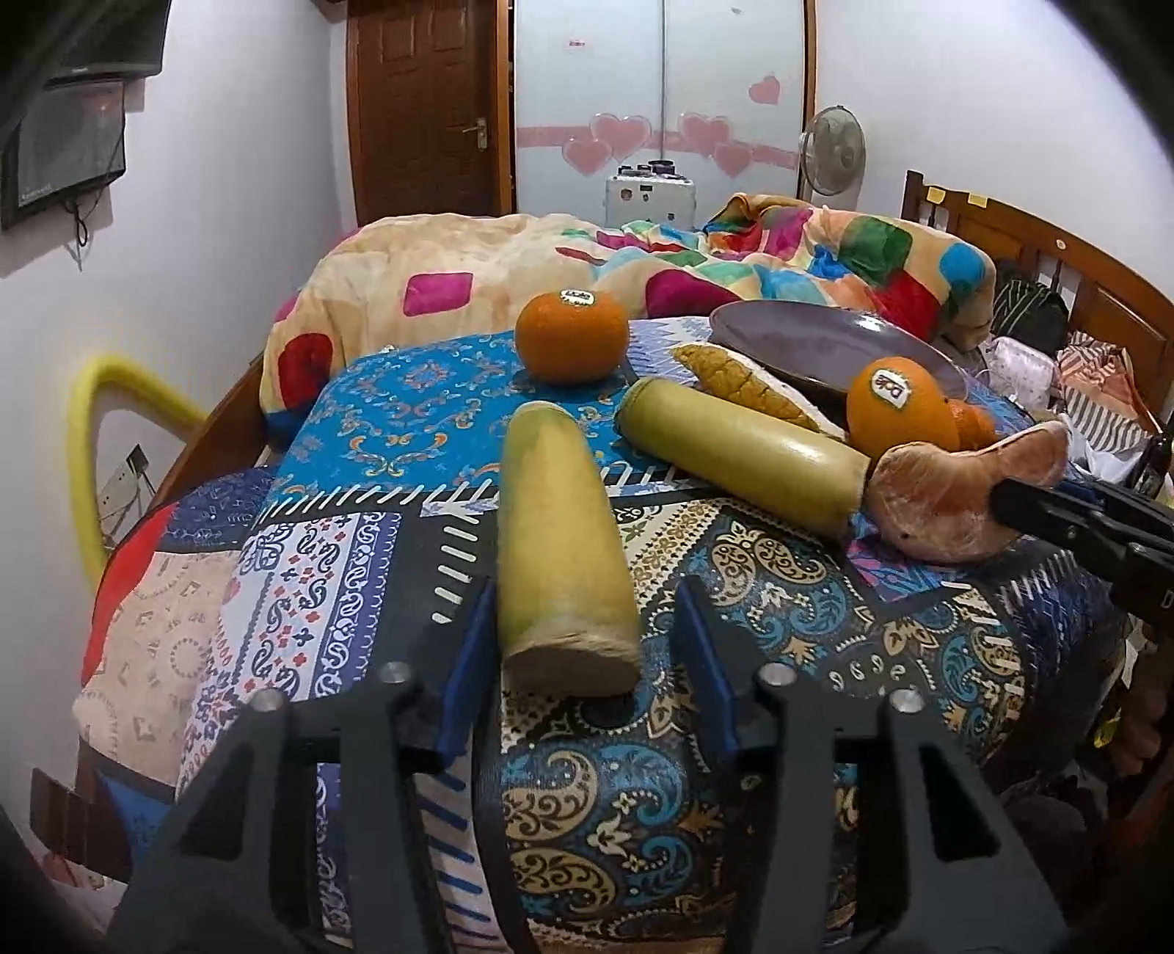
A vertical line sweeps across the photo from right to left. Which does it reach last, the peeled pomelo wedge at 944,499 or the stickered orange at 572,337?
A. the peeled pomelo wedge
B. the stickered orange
B. the stickered orange
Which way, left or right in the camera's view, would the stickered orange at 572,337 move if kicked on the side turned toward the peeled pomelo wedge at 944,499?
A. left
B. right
A. left
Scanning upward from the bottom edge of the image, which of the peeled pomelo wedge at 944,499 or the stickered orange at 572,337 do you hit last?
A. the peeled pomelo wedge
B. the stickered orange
B. the stickered orange
